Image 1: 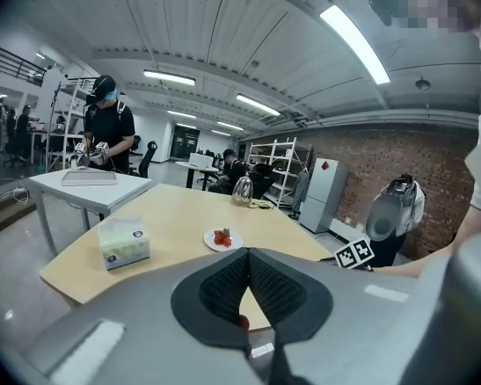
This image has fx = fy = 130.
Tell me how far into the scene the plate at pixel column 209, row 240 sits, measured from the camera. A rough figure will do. about 48 cm
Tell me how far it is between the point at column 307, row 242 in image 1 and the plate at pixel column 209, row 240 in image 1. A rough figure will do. about 49 cm
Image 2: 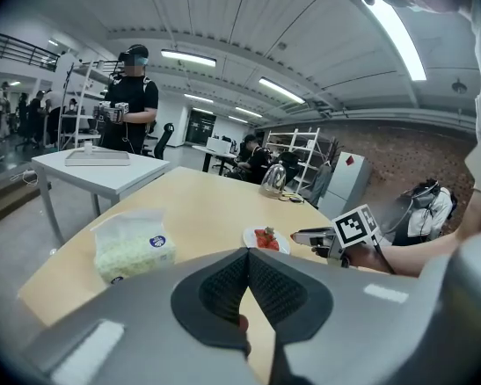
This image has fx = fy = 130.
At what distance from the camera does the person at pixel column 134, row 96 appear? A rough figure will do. about 75 cm
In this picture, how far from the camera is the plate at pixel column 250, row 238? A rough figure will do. about 38 cm
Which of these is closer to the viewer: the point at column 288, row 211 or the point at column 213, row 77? the point at column 288, row 211
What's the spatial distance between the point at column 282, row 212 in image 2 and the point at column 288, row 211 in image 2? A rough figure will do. about 5 cm
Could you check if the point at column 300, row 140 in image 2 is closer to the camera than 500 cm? yes
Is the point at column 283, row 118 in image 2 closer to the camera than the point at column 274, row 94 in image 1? no
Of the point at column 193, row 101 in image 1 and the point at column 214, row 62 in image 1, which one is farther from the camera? the point at column 193, row 101 in image 1
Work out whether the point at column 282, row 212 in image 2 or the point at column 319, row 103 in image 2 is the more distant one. the point at column 319, row 103 in image 2
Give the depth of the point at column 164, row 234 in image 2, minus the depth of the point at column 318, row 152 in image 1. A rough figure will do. -287 cm
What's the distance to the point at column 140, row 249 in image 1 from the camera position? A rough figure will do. about 29 cm
